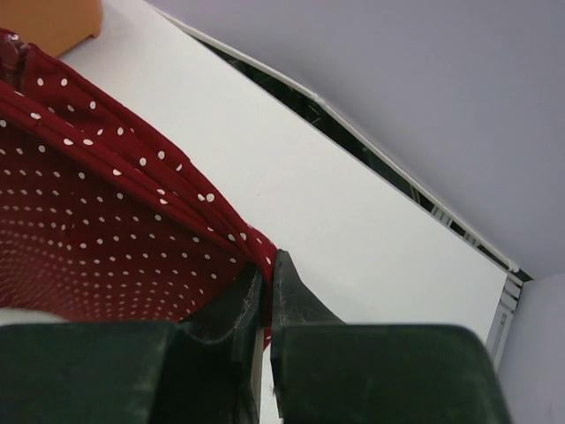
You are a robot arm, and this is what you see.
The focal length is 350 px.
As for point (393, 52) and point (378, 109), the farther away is point (378, 109).
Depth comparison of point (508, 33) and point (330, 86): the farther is point (330, 86).
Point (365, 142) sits 27.8 inches from the camera.
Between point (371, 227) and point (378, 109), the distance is 8.6 inches.
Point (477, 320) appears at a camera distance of 23.7 inches.
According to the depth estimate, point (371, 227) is 24.5 inches from the camera.
